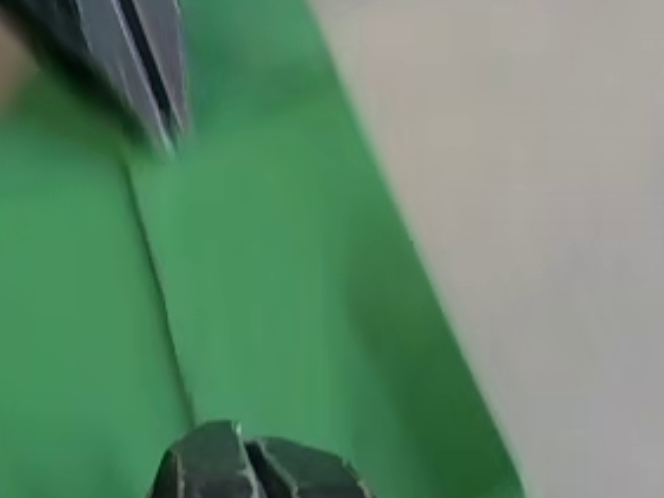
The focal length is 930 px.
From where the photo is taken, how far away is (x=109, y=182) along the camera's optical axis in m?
0.144

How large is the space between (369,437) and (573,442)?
25 mm

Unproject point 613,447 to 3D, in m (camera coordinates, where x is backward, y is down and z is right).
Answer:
(-0.118, 0.025, 0.034)

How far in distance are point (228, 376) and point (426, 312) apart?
28 millimetres

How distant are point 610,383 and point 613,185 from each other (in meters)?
0.031

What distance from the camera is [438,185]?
0.457 ft

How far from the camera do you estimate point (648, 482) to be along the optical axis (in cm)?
11.5

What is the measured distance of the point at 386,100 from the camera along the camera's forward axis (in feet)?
0.489

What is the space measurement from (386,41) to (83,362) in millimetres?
71

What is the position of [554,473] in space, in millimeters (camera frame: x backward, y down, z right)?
(-115, 27, 27)

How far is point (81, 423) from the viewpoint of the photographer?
12.2cm

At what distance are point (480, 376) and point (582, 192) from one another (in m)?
0.033

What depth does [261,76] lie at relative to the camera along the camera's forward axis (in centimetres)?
15.4

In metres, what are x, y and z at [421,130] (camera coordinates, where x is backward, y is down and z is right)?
(-0.145, -0.017, 0.013)

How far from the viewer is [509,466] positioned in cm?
11.5

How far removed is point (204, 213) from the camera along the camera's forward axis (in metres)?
0.140

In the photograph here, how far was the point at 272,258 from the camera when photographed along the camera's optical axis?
13.5cm
